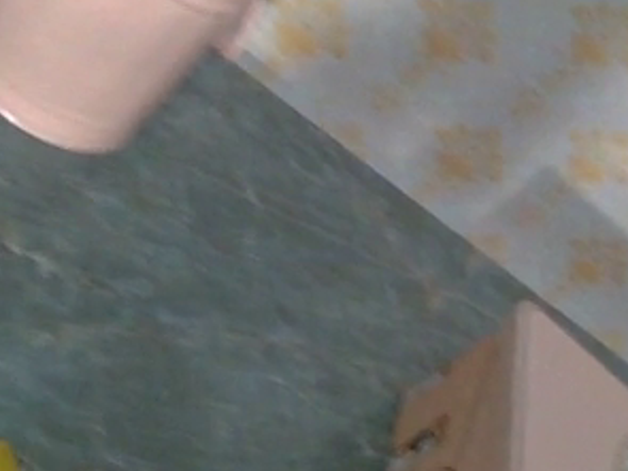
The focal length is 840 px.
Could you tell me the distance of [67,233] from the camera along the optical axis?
354 mm

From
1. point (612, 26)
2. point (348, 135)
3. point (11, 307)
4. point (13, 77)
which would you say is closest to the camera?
point (11, 307)

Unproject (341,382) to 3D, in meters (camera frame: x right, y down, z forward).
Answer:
(0.014, 0.070, 0.413)

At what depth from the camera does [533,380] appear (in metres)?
0.356

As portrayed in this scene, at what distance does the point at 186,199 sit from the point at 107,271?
0.231 feet

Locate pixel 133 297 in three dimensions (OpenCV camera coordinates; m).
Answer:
(-0.074, 0.025, 0.358)

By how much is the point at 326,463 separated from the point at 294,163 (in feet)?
0.614

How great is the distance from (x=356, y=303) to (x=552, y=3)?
0.224 metres

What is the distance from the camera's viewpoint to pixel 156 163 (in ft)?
1.365

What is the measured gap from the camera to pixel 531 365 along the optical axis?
0.361 metres

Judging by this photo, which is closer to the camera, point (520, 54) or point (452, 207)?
point (520, 54)

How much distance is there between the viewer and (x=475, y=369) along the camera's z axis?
391 millimetres

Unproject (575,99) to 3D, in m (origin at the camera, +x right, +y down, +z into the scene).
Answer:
(0.175, -0.091, 0.542)

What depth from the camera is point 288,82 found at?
0.549 m

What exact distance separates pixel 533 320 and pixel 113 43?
0.726 ft

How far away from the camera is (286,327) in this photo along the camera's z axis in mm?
410

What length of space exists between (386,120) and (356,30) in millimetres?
69

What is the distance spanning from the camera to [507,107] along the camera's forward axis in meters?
0.551

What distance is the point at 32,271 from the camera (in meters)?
0.333

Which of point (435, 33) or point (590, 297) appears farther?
point (590, 297)

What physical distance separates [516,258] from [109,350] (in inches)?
14.45

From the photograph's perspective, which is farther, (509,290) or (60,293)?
(509,290)

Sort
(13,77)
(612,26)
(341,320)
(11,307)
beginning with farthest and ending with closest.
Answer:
(612,26) > (341,320) > (13,77) > (11,307)
